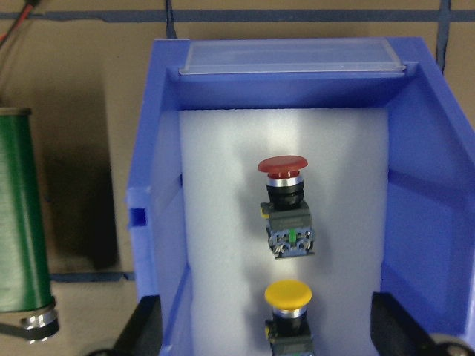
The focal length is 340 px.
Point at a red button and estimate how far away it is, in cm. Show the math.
Pixel: (280, 167)
Edges: (257, 167), (303, 167)
Apparent size = 303 − 257 = 46 px
Actual size ≈ 3.5 cm
Depth = focal length × actual size ÷ apparent size = 340 × 3.5 ÷ 46 = 25.9 cm
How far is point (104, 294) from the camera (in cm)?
34.0
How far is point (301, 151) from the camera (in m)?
0.286
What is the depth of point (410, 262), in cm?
26.1
